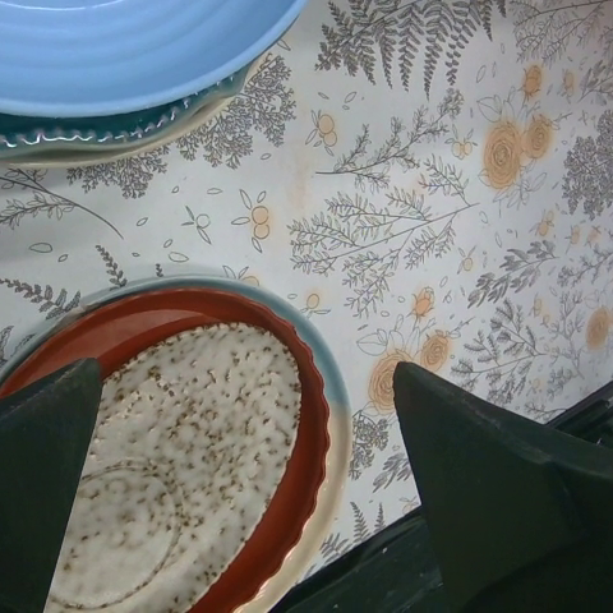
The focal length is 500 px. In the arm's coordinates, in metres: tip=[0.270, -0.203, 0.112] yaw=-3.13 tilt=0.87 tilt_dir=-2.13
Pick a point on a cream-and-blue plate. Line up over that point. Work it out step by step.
Cream-and-blue plate: pixel (339, 446)
Spot straight below the gripper: (153, 328)
Offset right in the image ≈ 0.112 m
Offset up in the image ≈ -0.082 m
Image right, in the arm's axes = (cos(yaw), sin(yaw)) = (cos(-3.13), sin(-3.13)) = (-1.000, -0.012)
Image up, in the arm's axes = (-sin(yaw), cos(yaw)) = (0.012, -1.000)
Move = offset right × image right + offset up × image up = 0.112 × (-1.000, -0.012) + (-0.082) × (0.012, -1.000) = (-0.113, 0.081) m
Target = tip + move = (0.270, -0.203) + (-0.113, 0.081) = (0.157, -0.122) m
Distance to move = √((-0.113)² + 0.081²) = 0.139 m
Lined up to begin with (within 0.02 m)? 0.139 ≥ 0.02, so no
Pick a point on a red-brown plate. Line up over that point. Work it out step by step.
Red-brown plate: pixel (293, 512)
Spot straight below the gripper: (153, 328)
Offset right in the image ≈ 0.073 m
Offset up in the image ≈ -0.107 m
Image right, in the arm's axes = (cos(yaw), sin(yaw)) = (cos(-3.13), sin(-3.13)) = (-1.000, -0.012)
Image up, in the arm's axes = (-sin(yaw), cos(yaw)) = (0.012, -1.000)
Move = offset right × image right + offset up × image up = 0.073 × (-1.000, -0.012) + (-0.107) × (0.012, -1.000) = (-0.074, 0.106) m
Target = tip + move = (0.270, -0.203) + (-0.074, 0.106) = (0.196, -0.097) m
Distance to move = √((-0.074)² + 0.106²) = 0.129 m
Lined up to begin with (within 0.02 m)? 0.129 ≥ 0.02, so no
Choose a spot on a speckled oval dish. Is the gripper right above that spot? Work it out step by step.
Speckled oval dish: pixel (184, 474)
Spot straight below the gripper: (153, 328)
Offset right in the image ≈ 0.015 m
Offset up in the image ≈ -0.072 m
Image right, in the arm's axes = (cos(yaw), sin(yaw)) = (cos(-3.13), sin(-3.13)) = (-1.000, -0.012)
Image up, in the arm's axes = (-sin(yaw), cos(yaw)) = (0.012, -1.000)
Move = offset right × image right + offset up × image up = 0.015 × (-1.000, -0.012) + (-0.072) × (0.012, -1.000) = (-0.016, 0.072) m
Target = tip + move = (0.270, -0.203) + (-0.016, 0.072) = (0.254, -0.131) m
Distance to move = √((-0.016)² + 0.072²) = 0.074 m
Lined up (within 0.02 m)? 0.074 ≥ 0.02, so no
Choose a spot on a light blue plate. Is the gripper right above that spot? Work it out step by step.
Light blue plate: pixel (69, 51)
Spot straight below the gripper: (153, 328)
Offset right in the image ≈ -0.039 m
Offset up in the image ≈ 0.090 m
Image right, in the arm's axes = (cos(yaw), sin(yaw)) = (cos(-3.13), sin(-3.13)) = (-1.000, -0.012)
Image up, in the arm's axes = (-sin(yaw), cos(yaw)) = (0.012, -1.000)
Move = offset right × image right + offset up × image up = -0.039 × (-1.000, -0.012) + 0.090 × (0.012, -1.000) = (0.040, -0.090) m
Target = tip + move = (0.270, -0.203) + (0.040, -0.090) = (0.310, -0.293) m
Distance to move = √(0.040² + (-0.090)²) = 0.098 m
Lined up (within 0.02 m)? 0.098 ≥ 0.02, so no
